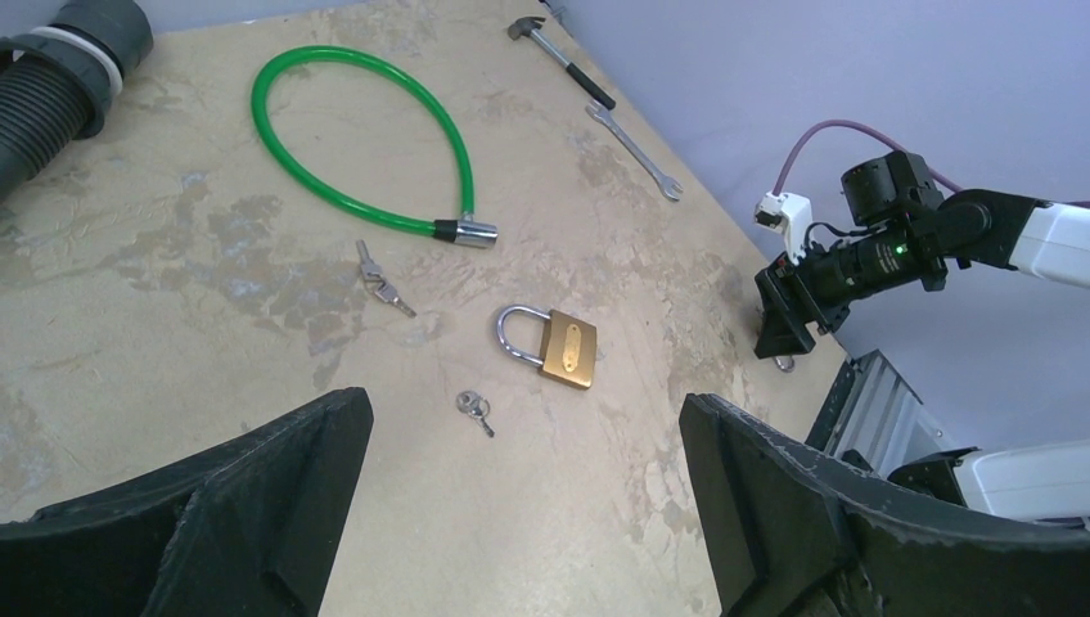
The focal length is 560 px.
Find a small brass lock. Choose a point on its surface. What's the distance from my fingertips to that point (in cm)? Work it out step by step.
Where the fingertips would meet: pixel (524, 402), depth: about 14.8 cm
Small brass lock: pixel (566, 356), depth: about 51.2 cm
Forward = object depth - fingertip depth = 51.2 - 14.8 = 36.4 cm
Right of the fingertips: about 2.0 cm
Down from the fingertips: about 1.8 cm
Distance = sqrt(forward^2 + right^2 + down^2) = sqrt(36.4^2 + 2.0^2 + 1.8^2) = 36.5 cm
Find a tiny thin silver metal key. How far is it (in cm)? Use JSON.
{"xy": [471, 404], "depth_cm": 46.1}
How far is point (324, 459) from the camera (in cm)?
12.0
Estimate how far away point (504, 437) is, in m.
0.46
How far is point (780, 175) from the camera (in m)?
0.70
